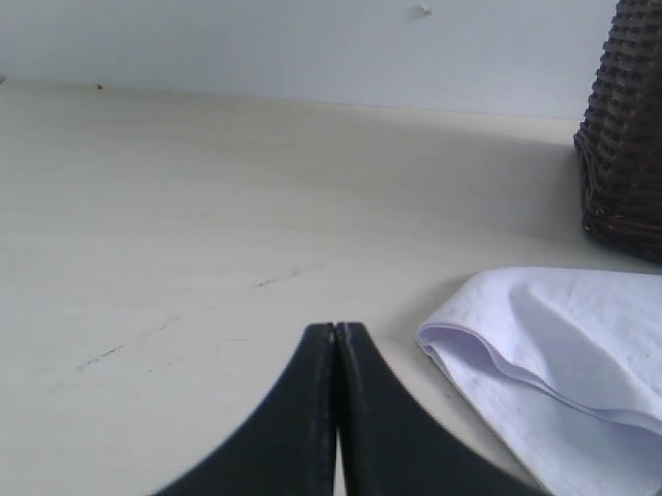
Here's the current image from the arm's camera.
Q1. The basket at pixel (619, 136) — how far ahead of the fingertips along the approach axis? Tell me briefly.
A1. Close to 32.5 centimetres.

Q2. Quick one: lateral offset from the jaws to the basket? Tell me briefly.
A2. From here, 23.9 centimetres to the right.

